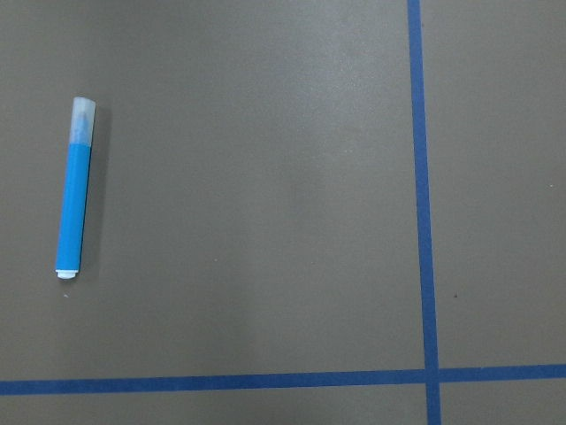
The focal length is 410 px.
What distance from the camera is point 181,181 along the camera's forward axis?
0.313 metres

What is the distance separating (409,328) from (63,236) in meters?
0.262

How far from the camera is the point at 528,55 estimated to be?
1.077 feet

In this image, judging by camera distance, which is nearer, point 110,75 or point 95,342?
point 95,342

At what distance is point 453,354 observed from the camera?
30.1cm

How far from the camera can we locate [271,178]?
0.314m

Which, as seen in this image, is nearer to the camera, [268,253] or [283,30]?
[268,253]

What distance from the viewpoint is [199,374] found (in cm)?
29.7

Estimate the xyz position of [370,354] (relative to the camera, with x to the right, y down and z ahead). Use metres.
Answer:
(0.064, 0.106, 0.300)

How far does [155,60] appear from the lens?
0.323 meters

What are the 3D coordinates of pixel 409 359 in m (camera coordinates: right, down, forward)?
(0.093, 0.109, 0.300)

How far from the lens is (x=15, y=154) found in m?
0.313

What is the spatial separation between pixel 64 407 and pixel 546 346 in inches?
14.02

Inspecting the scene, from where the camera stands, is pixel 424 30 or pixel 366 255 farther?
pixel 424 30

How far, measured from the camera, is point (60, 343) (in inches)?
11.72

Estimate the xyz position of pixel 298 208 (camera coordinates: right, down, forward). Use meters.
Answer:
(0.012, -0.002, 0.312)

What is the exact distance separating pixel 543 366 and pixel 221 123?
0.994ft

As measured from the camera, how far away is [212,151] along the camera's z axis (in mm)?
316

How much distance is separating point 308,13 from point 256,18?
0.139 feet

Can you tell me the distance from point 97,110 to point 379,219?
234mm

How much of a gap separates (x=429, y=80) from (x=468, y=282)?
160 millimetres
